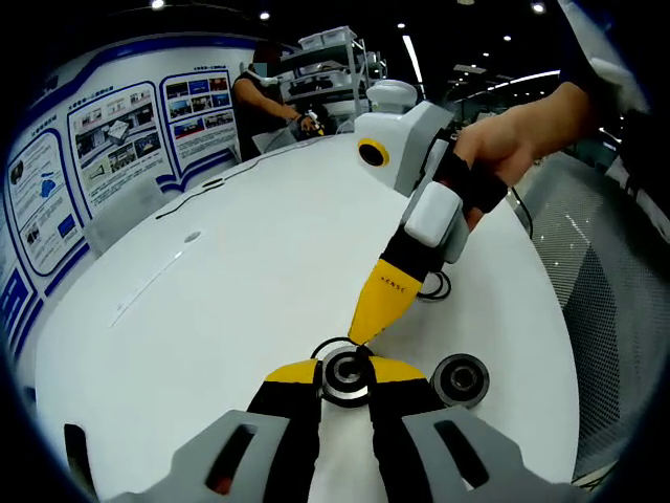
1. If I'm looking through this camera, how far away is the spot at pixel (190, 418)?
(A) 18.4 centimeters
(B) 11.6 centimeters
B
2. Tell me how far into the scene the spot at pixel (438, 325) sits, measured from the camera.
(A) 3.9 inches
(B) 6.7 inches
B
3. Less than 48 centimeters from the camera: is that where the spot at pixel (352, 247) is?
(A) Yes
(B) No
A
